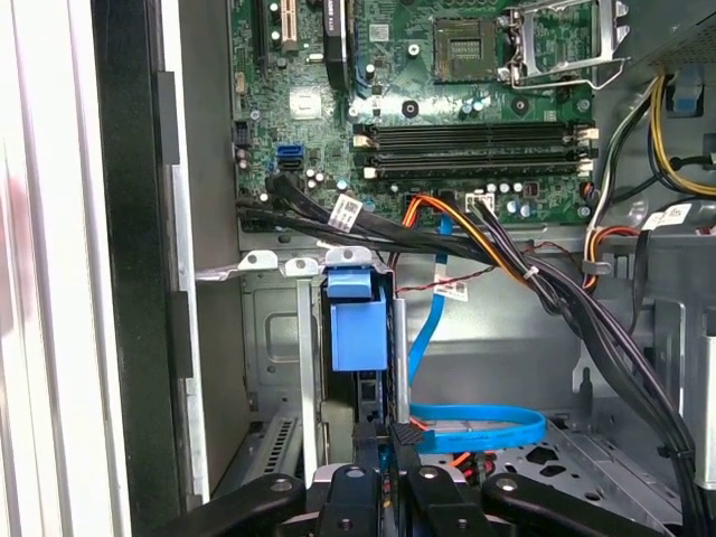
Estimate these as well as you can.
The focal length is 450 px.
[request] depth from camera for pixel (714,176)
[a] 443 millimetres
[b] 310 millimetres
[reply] [b]
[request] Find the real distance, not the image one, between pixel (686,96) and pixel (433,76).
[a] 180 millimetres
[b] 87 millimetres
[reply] [a]
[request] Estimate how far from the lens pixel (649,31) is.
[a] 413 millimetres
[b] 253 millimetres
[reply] [b]
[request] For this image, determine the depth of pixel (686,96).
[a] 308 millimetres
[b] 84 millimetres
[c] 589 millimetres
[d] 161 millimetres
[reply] [a]
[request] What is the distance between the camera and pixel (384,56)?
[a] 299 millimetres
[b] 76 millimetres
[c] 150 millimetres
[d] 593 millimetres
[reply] [a]
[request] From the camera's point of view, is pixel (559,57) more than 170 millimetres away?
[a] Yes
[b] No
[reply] [a]
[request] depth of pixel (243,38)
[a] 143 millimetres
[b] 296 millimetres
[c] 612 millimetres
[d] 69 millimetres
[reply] [b]
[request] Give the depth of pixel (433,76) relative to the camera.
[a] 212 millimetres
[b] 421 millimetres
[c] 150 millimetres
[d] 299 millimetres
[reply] [d]
